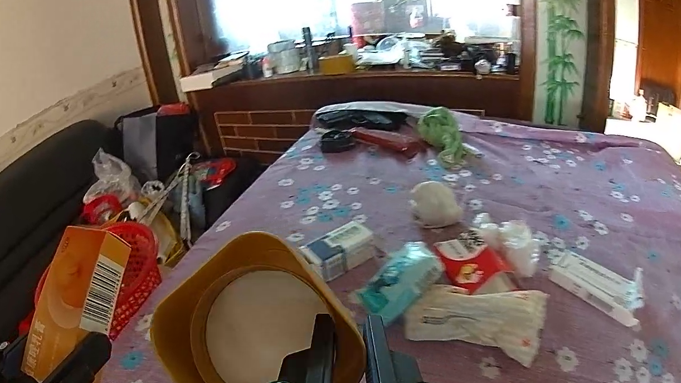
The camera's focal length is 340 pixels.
Where would the long white box at 595,289 land, bottom or top, once the image is given a quarter-turn clockwise?
1) top
2) bottom
-> 2) bottom
With a depth crop keeping only points farther than some threshold, which of the crumpled white wad or the white wrapper could be kept while the other is removed?
1) the crumpled white wad
2) the white wrapper
-> 1) the crumpled white wad
